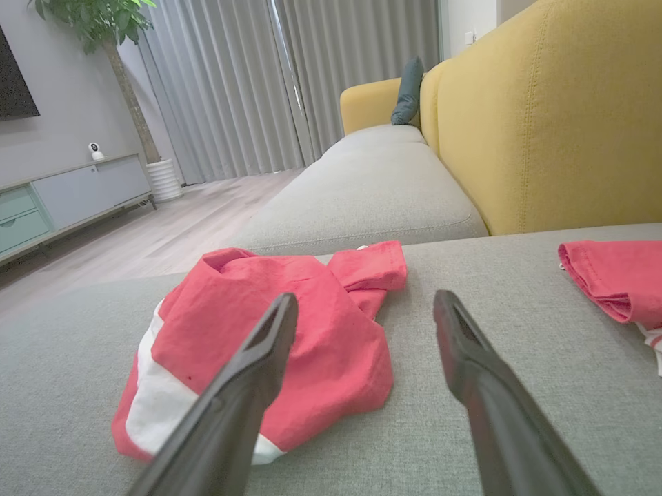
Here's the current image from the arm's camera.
distance camera point [577, 63]
(Unit: m)
0.4m.
between point [305, 242] and point [400, 147] which is further from camera
Point [400, 147].
what is distance between point [577, 63] and point [232, 140]
(Unit: m)
4.0m.
